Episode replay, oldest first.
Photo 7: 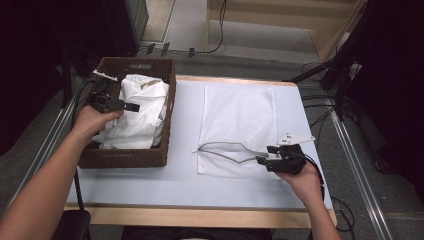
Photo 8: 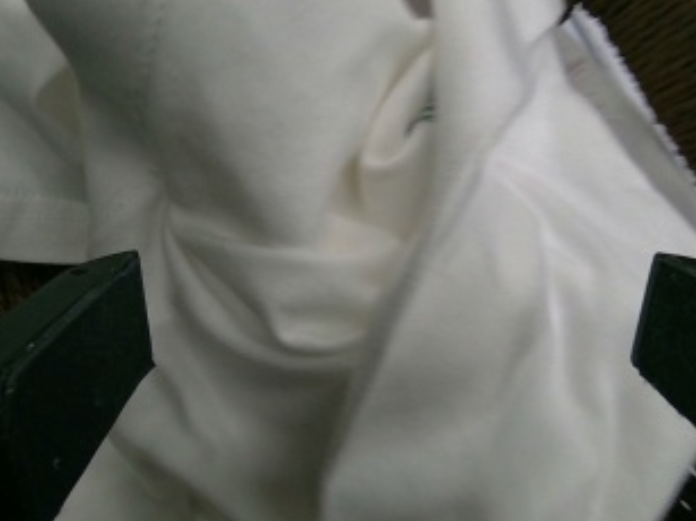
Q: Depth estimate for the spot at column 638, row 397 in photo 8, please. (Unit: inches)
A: 4.7
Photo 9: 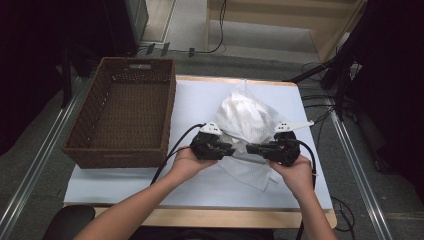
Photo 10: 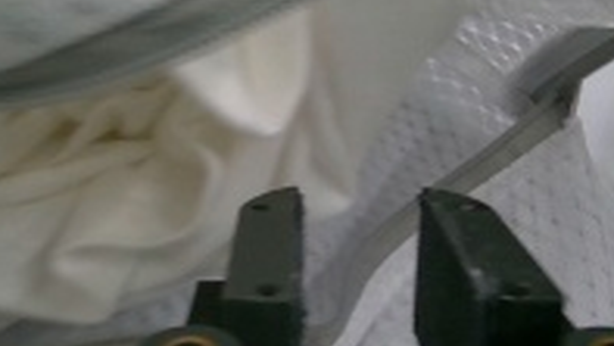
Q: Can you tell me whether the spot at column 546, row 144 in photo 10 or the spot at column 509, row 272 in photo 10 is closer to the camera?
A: spot at column 509, row 272 in photo 10
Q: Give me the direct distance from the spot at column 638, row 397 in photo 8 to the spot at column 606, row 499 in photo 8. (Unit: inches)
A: 1.0
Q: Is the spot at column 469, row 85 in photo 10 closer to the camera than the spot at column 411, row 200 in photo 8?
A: No.
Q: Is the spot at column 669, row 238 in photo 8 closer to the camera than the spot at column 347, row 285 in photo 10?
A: Yes.
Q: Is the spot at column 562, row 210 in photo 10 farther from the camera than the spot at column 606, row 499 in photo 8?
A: Yes.
